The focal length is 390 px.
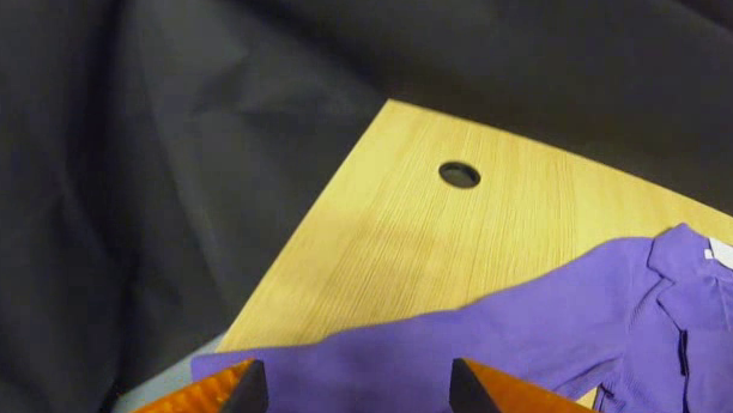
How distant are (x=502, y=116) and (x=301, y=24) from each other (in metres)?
0.350

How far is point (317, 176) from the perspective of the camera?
0.770 m

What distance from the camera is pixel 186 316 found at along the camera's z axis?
892 mm

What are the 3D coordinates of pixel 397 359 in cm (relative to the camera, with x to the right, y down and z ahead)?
(2.5, 14.1, 28.7)

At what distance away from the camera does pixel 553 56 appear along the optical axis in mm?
433

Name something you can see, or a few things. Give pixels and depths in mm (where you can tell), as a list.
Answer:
- purple shirt [703, 344]
- wooden table [416, 236]: 406 mm

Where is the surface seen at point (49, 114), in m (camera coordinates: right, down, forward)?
(-0.483, -0.163, 0.422)

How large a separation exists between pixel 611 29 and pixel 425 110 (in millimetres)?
330

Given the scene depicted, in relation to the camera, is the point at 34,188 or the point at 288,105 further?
the point at 288,105

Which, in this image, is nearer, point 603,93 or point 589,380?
point 589,380

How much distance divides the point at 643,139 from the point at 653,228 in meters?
0.157

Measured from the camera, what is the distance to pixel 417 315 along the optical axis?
12.58 inches

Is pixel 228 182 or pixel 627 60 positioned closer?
pixel 627 60

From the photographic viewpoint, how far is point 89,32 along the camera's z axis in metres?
0.425

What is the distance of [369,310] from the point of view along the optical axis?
33.4 centimetres

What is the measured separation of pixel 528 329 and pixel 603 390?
112mm

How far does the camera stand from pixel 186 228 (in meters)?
0.782

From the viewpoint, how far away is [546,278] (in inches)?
14.32
